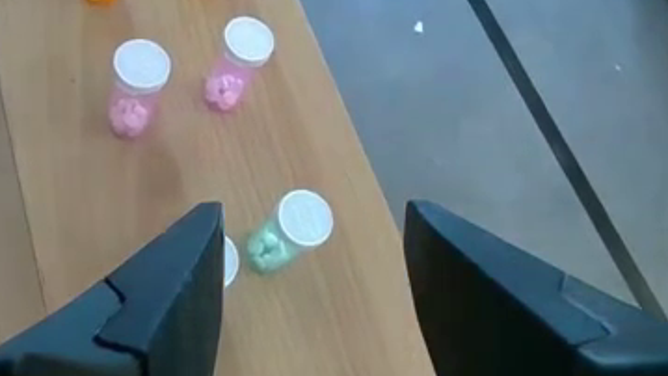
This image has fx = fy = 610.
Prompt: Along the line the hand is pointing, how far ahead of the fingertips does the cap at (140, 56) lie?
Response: 17.8 centimeters

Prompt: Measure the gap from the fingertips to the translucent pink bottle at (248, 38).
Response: 20.9 centimeters

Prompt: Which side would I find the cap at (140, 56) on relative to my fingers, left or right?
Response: left

